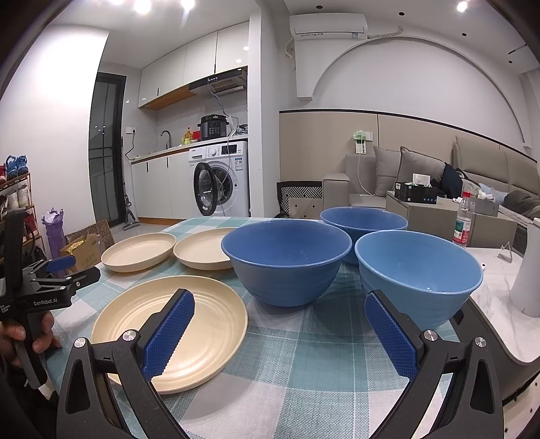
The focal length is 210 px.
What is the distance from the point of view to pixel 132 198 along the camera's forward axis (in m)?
2.30

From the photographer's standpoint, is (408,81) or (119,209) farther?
(119,209)

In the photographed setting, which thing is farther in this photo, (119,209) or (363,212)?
(119,209)

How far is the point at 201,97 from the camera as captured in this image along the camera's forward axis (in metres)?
2.15

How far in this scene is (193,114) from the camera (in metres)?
2.26

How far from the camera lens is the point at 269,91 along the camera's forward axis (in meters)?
1.61

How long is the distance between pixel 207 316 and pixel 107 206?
2.75 meters

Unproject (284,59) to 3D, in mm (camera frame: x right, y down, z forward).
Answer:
(57, -1997, 1743)

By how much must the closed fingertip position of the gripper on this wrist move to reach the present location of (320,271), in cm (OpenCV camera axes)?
(4.0, 0.1, 7.3)

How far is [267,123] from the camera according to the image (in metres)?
1.68

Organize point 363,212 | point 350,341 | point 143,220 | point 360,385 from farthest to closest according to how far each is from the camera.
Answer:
point 143,220
point 363,212
point 350,341
point 360,385

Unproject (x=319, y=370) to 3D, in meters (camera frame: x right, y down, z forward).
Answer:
(0.038, 0.131, 0.165)

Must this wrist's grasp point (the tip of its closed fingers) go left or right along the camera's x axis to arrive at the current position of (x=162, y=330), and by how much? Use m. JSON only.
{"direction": "left", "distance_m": 0.051}

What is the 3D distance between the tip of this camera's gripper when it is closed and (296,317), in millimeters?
134

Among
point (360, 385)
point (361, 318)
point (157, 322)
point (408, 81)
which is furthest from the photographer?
point (408, 81)

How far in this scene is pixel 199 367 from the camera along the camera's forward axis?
159mm

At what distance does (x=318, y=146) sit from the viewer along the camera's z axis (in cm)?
197.3

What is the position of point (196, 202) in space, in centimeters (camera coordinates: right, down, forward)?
(-80.1, -29.7, 186.4)

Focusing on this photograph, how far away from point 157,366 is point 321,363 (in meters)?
0.16

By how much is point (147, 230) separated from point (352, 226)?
243.9 centimetres

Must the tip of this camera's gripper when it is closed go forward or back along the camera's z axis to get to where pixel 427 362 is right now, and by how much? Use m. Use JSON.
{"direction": "back", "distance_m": 0.082}

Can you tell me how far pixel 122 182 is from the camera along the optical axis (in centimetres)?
208.2

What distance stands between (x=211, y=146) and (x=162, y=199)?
101.7 cm

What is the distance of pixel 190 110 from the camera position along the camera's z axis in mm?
2248

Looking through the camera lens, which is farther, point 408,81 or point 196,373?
point 408,81

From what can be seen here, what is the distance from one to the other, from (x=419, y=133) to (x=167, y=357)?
7.871 feet

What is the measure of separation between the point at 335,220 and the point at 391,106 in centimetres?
205.3
